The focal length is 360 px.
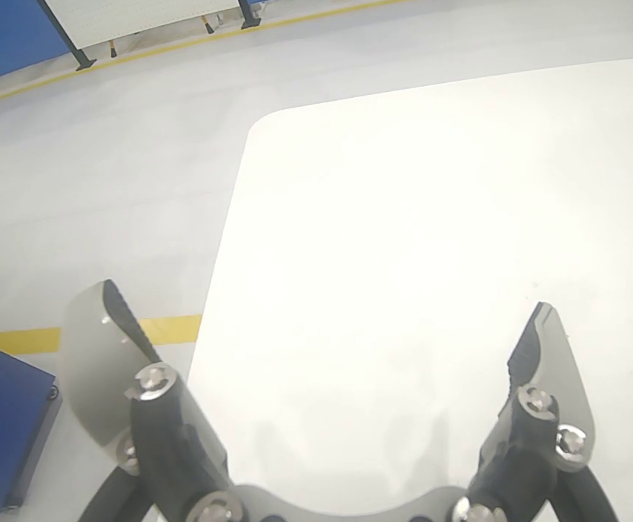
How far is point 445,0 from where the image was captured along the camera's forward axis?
2.360 meters

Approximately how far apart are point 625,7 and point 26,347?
3407 mm

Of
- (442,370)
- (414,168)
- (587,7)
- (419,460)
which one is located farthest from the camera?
(587,7)

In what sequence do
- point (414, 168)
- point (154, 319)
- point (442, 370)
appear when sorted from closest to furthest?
1. point (442, 370)
2. point (414, 168)
3. point (154, 319)

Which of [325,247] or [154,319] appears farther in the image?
[154,319]

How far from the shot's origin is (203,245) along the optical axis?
1440mm

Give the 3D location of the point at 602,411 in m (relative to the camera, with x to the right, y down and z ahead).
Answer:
(0.194, 0.102, 0.211)

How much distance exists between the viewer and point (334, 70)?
2.087 meters

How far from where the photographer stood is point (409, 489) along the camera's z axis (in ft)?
0.699

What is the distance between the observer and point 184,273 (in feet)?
4.482

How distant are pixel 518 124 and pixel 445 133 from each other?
0.089m

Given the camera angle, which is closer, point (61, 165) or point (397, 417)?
point (397, 417)

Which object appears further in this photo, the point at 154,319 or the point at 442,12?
the point at 442,12

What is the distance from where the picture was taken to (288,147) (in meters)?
0.487

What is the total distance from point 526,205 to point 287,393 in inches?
11.33

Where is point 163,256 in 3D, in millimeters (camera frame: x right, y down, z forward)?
(-599, -14, 1451)

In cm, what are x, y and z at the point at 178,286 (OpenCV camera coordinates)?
(-50.0, 9.4, 133.1)

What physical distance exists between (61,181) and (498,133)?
7.573 feet

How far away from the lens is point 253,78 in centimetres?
226.0

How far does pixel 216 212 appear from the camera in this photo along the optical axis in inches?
61.04

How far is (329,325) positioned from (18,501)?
1148mm

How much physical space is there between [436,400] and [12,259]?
208.4 centimetres

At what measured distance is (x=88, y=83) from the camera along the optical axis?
2.897 m
